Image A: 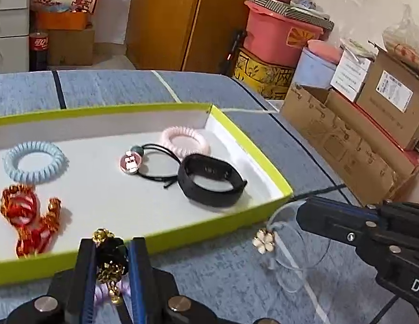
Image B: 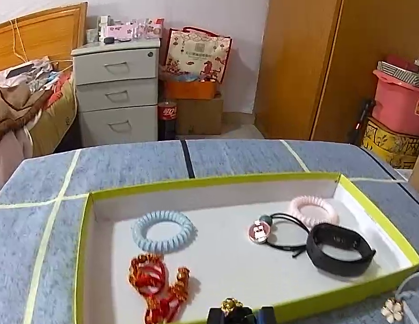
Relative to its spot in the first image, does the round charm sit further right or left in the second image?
right

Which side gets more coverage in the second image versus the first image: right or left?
left

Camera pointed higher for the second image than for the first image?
yes

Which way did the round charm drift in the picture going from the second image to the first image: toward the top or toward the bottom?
toward the top

